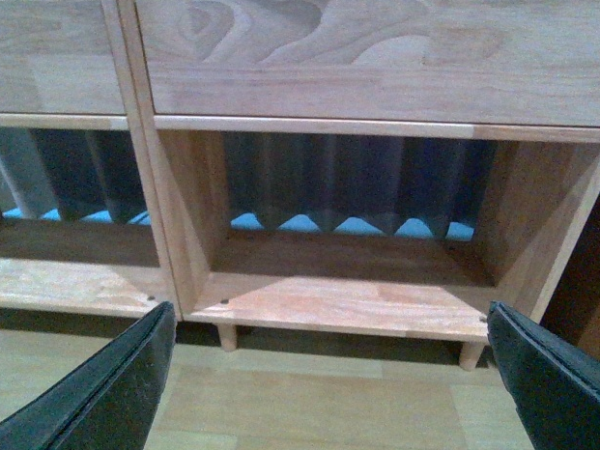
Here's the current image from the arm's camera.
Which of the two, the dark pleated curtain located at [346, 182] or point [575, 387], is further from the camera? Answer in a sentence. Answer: Of the dark pleated curtain located at [346, 182] and point [575, 387], the one farther from the camera is the dark pleated curtain located at [346, 182].
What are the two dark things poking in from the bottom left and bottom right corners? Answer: Gripper fingers
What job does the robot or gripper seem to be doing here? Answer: Unclear; nothing is being held or moved
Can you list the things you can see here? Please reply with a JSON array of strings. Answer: ["wooden shelf unit", "dark pleated fabric", "blue zigzag-edged material", "short wooden legs", "pale floor", "two dark gripper fingers"]
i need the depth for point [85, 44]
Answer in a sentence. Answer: The camera is separated from point [85, 44] by 40.8 cm.
